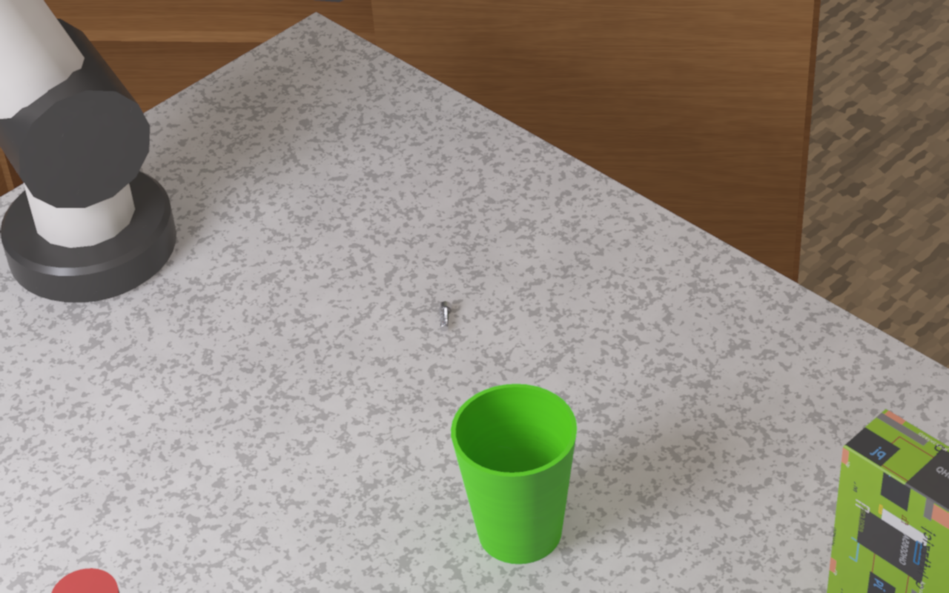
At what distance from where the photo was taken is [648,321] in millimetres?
1374

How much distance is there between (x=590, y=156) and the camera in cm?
199.9

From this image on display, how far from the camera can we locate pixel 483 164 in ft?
4.972

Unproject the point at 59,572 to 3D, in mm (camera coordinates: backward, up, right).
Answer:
(-1235, -178, -267)

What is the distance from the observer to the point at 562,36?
6.227ft

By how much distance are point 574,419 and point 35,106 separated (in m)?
0.439

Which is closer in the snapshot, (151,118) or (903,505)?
(903,505)

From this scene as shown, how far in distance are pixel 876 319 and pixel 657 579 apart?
122.6cm

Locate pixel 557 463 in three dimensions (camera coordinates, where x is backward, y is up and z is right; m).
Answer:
(-1.151, -0.101, 0.050)

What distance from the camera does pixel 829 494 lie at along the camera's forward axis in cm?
124.7

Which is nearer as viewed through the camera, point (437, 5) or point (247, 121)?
point (247, 121)

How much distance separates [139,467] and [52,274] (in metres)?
0.186

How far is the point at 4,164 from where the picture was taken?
6.903 feet

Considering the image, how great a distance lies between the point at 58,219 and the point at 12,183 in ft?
2.480

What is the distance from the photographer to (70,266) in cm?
140.0

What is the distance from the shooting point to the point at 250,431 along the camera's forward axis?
1.317 metres
